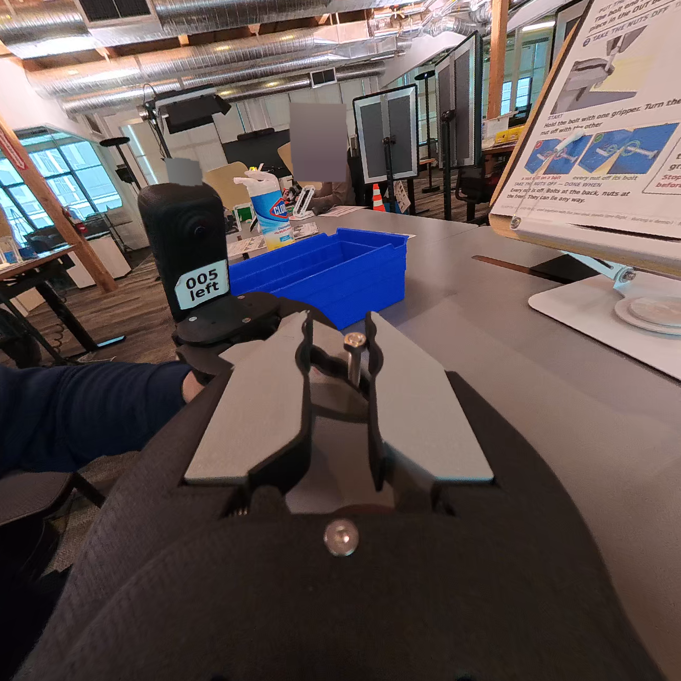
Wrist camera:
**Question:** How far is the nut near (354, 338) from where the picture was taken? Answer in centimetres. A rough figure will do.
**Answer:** 13 cm

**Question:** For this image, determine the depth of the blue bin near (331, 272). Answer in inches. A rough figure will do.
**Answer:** 15 in

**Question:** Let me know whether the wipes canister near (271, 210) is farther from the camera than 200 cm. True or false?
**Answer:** false

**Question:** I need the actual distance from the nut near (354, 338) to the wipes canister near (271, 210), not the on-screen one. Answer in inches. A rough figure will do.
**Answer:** 28 in

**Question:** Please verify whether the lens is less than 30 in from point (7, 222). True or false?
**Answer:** false

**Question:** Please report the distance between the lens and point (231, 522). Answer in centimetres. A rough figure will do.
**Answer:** 5 cm

